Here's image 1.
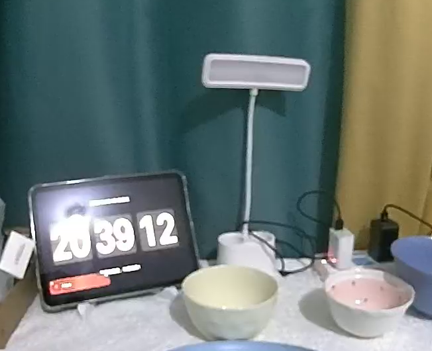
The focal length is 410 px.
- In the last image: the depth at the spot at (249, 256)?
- 61.5 cm.
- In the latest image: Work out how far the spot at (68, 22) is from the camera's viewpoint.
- 58.7 cm.
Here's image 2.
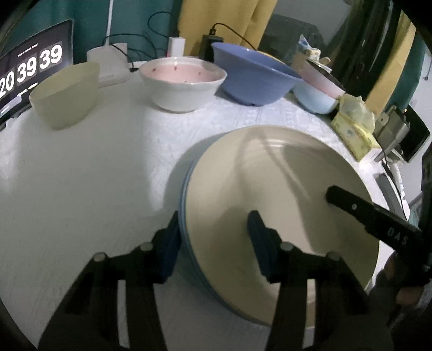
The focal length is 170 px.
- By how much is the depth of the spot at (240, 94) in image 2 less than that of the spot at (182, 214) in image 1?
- 39.5 cm.
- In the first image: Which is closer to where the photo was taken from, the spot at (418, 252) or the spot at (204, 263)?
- The spot at (418, 252).
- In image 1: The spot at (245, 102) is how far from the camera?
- 61.5 cm.
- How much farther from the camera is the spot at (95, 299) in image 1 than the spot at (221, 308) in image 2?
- 45.4 cm.
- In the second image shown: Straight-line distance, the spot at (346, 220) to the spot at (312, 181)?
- 6.3 cm.
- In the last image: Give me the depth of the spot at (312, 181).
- 16.4 cm.
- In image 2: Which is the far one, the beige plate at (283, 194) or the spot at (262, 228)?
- The beige plate at (283, 194).
